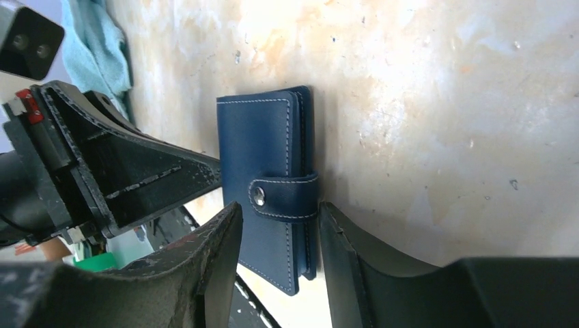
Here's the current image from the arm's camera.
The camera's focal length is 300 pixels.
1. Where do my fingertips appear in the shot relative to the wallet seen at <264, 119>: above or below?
below
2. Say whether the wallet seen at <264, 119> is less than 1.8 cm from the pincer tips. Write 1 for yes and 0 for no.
0
